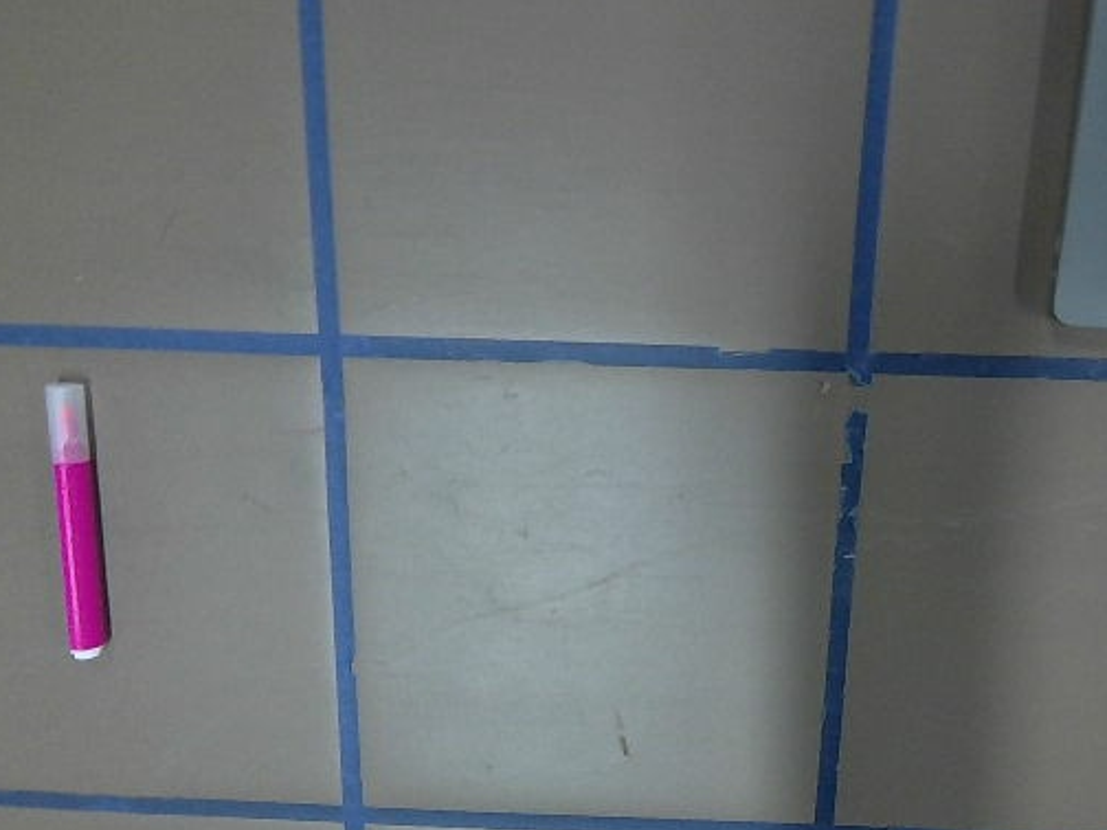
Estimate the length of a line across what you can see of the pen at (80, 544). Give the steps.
Physical size ≈ 13.3 cm
Endpoints: (66, 380), (91, 657)
Apparent size = √((91 - 66)² + (657 - 380)²) = 278 px
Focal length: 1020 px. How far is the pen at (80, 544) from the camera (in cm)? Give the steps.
Depth = focal length · physical size / apparent size = 1020 · 13.3 / 278 = 48.8 cm
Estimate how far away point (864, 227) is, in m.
0.438
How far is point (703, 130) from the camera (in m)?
0.431
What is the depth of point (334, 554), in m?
0.481
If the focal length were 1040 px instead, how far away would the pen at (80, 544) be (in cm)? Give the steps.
Depth = focal length · physical size / apparent size = 1040 · 13.3 / 278 = 49.8 cm
